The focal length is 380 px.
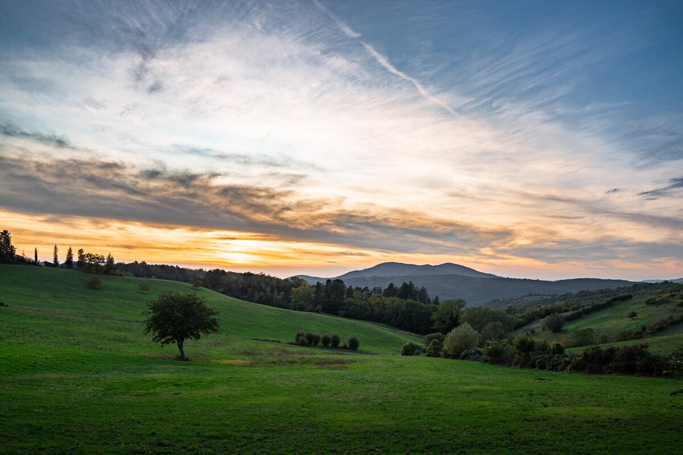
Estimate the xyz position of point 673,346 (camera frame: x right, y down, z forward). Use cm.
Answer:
(3553, 1278, 4109)

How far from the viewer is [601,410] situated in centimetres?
2256

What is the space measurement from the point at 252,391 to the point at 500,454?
62.0 ft

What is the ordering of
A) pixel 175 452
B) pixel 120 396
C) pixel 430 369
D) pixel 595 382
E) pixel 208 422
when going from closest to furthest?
pixel 175 452
pixel 208 422
pixel 120 396
pixel 595 382
pixel 430 369

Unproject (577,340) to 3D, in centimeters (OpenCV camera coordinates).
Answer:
(4062, 1941, 6588)

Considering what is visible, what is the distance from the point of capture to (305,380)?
117ft

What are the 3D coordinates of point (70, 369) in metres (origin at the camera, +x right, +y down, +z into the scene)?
(-24.88, 13.10, 35.25)

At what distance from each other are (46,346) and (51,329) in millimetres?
13763

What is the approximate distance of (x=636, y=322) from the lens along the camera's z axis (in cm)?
7462

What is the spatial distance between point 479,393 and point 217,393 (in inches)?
782

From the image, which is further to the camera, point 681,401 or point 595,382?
point 595,382

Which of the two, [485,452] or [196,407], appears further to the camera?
[196,407]

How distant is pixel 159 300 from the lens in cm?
5312

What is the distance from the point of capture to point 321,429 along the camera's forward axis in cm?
1961

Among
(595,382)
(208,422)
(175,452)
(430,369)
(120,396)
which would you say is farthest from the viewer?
(430,369)

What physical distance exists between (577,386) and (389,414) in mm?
19433

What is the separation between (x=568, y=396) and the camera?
2753 cm

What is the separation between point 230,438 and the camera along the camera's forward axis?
716 inches

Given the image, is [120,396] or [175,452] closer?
[175,452]

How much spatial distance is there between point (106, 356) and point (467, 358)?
51405mm

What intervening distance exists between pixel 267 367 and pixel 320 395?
2213cm

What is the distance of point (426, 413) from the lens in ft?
74.8

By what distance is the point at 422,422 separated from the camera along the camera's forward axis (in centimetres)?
2092
